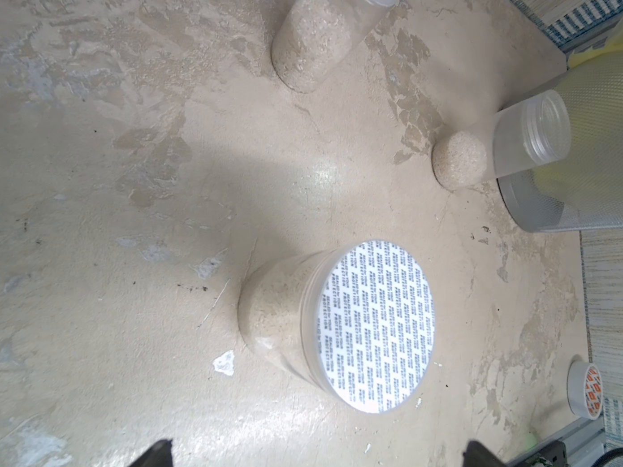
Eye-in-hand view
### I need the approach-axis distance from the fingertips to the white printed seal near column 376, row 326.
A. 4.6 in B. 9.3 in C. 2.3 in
C

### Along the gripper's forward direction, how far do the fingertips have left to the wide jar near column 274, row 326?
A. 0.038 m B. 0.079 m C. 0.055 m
B

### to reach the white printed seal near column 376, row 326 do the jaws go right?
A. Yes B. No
A

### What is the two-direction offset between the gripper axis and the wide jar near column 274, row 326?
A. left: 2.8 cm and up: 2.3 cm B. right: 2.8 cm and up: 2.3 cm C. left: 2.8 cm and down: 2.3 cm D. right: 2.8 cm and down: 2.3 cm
C

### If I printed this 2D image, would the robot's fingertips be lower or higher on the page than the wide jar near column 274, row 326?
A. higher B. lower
B

